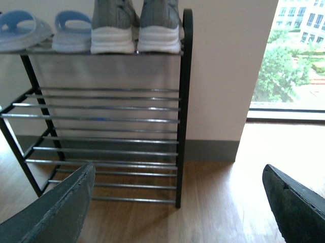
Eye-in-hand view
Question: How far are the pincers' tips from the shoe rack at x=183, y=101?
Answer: ~39.1 cm

